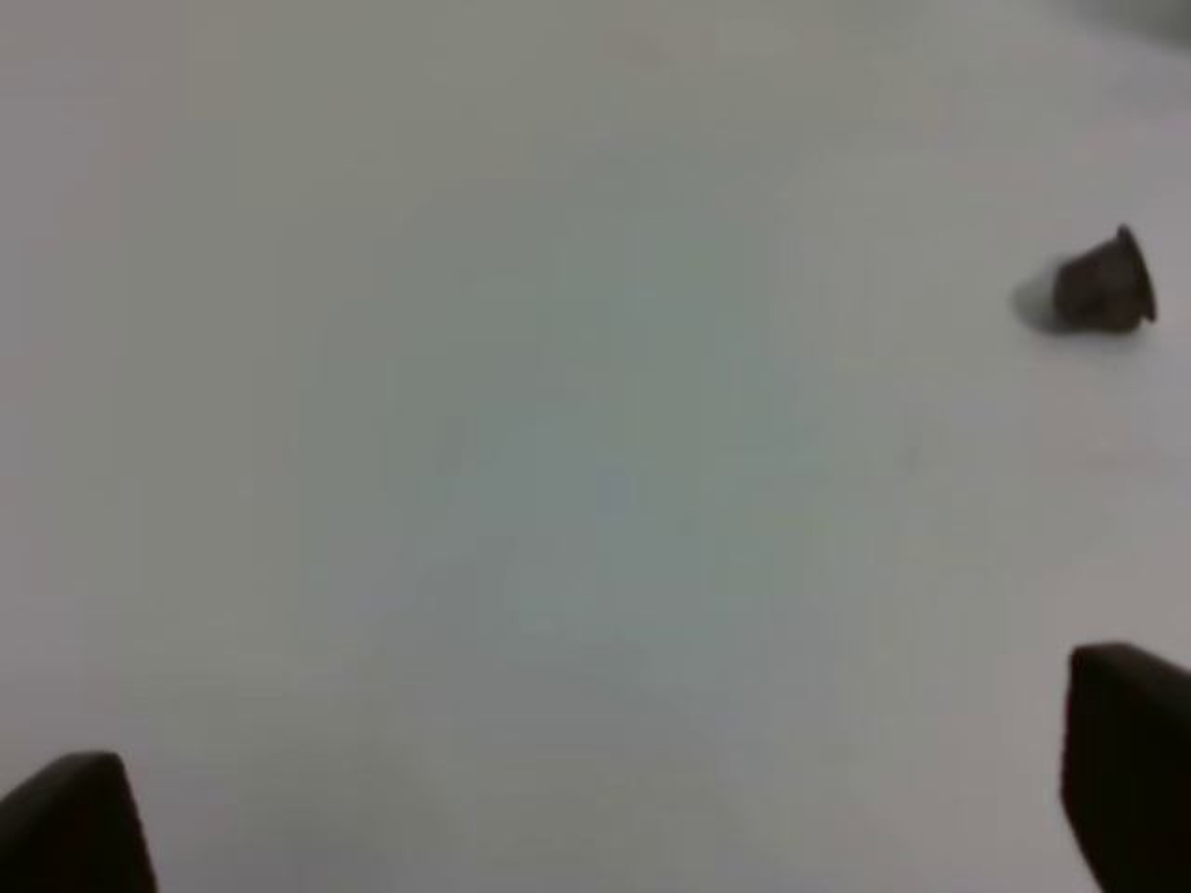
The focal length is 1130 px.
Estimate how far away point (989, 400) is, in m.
0.402
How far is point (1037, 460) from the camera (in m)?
0.388
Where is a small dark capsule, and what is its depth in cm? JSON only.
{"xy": [1102, 287], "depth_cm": 39.8}
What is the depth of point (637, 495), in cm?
39.8
